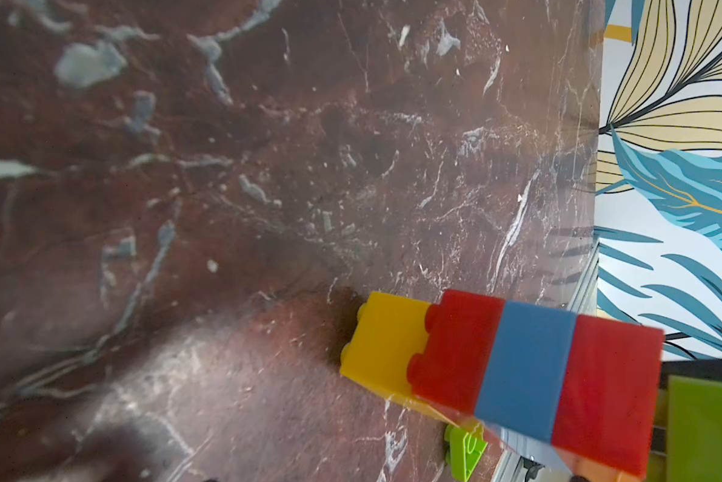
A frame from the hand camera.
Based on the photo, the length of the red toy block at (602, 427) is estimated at 3 centimeters.
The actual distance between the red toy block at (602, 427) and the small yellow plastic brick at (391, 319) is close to 7 centimeters.
